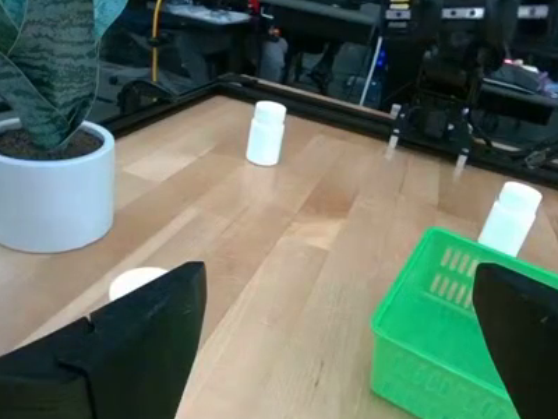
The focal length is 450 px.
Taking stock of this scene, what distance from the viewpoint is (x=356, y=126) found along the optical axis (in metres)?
0.735

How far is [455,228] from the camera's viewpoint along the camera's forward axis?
49.6 cm

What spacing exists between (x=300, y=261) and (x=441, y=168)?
14.19 inches

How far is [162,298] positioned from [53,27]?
23.8cm

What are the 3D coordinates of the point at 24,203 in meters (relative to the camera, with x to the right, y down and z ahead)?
(-0.178, -0.004, 0.317)

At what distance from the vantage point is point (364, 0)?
43.18 inches

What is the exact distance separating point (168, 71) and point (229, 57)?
0.368 meters

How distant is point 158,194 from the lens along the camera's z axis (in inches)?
17.55

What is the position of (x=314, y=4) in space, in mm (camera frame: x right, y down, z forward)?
(86, -491, 1073)

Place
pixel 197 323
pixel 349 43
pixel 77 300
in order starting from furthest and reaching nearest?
1. pixel 349 43
2. pixel 77 300
3. pixel 197 323

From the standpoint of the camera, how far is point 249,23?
215.5 cm

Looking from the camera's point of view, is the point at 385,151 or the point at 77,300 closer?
the point at 77,300

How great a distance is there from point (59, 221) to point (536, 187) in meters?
0.632

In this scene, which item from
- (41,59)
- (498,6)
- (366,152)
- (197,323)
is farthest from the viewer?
(366,152)

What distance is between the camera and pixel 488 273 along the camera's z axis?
98 mm

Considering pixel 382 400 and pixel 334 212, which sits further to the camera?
pixel 334 212

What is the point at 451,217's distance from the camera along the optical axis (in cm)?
51.9

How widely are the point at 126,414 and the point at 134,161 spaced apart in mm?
462

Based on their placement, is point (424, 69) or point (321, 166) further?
point (424, 69)

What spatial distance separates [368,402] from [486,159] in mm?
526

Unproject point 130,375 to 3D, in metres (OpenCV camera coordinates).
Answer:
(-0.023, 0.025, 0.070)

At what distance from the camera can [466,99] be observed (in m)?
0.660

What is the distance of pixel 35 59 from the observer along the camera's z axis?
272mm
